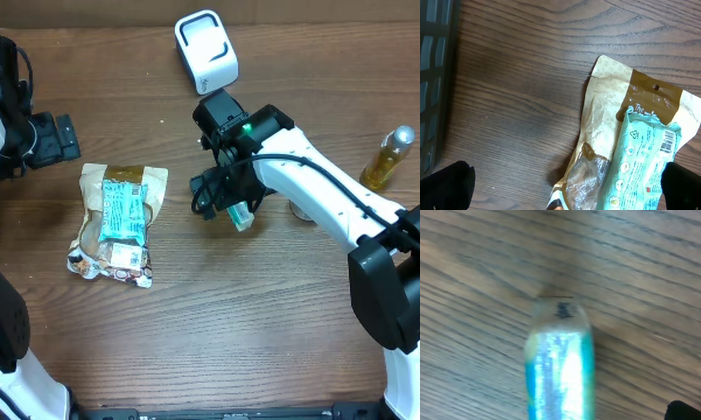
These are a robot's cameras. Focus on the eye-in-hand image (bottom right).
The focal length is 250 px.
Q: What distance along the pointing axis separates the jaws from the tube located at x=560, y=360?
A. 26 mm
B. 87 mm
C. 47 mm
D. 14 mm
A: D
